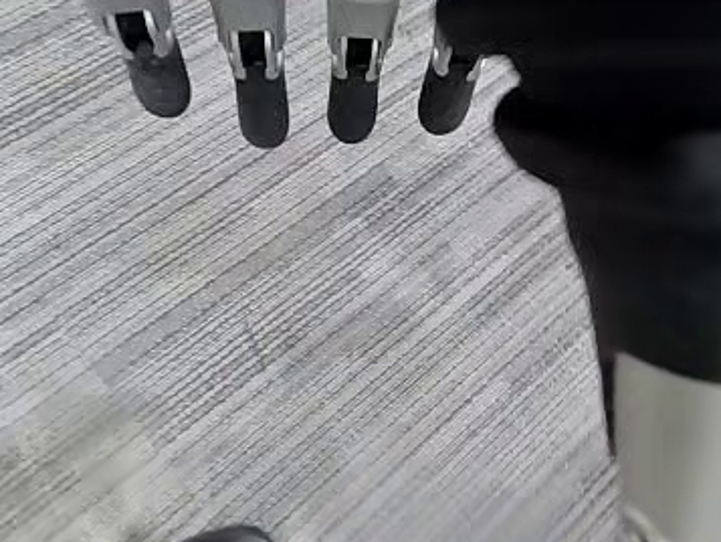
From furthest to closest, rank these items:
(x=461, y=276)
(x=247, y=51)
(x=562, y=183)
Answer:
(x=461, y=276)
(x=247, y=51)
(x=562, y=183)

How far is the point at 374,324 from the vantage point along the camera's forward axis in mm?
587

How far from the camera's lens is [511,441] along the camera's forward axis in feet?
1.956

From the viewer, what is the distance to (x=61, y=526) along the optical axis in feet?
1.668

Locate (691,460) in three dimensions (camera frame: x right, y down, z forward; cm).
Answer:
(4.3, 2.4, 8.4)

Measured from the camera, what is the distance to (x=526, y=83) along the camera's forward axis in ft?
0.235

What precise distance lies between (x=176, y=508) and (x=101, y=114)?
0.351 metres

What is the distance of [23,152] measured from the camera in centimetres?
55.1

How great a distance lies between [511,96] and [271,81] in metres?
0.109

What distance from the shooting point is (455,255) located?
24.32 inches

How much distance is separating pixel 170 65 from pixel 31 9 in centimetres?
53.9

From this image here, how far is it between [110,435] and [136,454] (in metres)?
0.026

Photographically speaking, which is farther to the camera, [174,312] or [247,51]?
[174,312]

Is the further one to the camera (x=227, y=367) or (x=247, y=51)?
(x=227, y=367)

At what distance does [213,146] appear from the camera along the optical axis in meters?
0.586

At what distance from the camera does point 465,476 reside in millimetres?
582

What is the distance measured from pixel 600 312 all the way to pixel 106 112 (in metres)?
0.577

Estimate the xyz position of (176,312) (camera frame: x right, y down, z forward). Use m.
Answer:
(-0.160, 0.036, 0.552)

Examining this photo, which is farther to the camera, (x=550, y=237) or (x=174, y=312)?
(x=550, y=237)

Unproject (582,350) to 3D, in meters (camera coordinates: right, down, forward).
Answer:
(0.218, 0.078, 0.630)

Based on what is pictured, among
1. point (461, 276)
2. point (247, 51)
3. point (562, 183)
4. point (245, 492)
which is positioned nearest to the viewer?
point (562, 183)

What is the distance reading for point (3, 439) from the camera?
1.673 feet

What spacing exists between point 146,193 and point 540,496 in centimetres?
45.2
